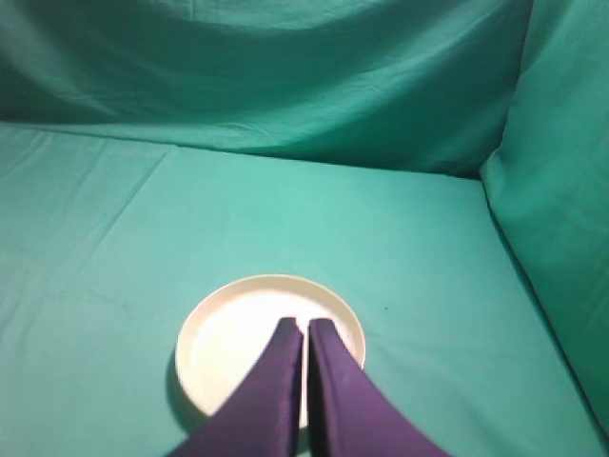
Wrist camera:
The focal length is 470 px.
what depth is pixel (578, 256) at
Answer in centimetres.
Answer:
48.1 cm
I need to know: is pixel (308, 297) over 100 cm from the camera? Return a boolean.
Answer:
false
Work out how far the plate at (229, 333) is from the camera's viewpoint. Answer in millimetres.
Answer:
498 mm
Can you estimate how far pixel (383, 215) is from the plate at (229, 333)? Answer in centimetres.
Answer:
28.5 cm
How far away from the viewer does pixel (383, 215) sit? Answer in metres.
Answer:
0.668 m
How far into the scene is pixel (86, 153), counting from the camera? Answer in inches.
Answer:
30.3 in
